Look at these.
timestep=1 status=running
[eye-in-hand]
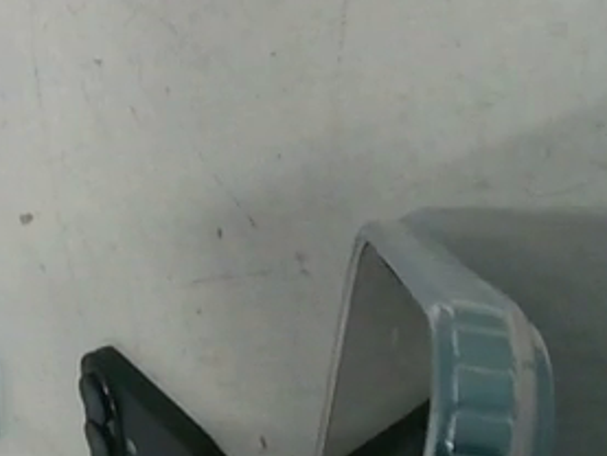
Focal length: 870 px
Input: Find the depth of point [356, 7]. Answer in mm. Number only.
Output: 133
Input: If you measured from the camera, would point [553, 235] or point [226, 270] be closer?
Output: point [553, 235]
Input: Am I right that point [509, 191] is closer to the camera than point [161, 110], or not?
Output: Yes
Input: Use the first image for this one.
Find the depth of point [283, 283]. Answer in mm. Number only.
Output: 187
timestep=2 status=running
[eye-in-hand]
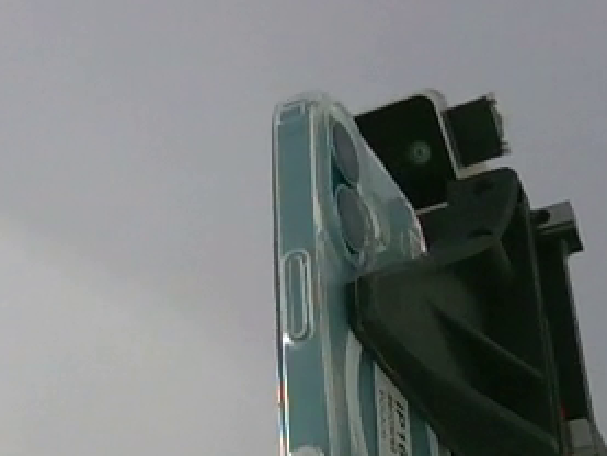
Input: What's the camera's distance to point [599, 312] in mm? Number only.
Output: 662
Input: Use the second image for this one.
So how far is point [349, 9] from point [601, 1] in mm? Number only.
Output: 188
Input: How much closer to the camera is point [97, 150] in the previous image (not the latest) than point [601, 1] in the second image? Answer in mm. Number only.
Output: 401
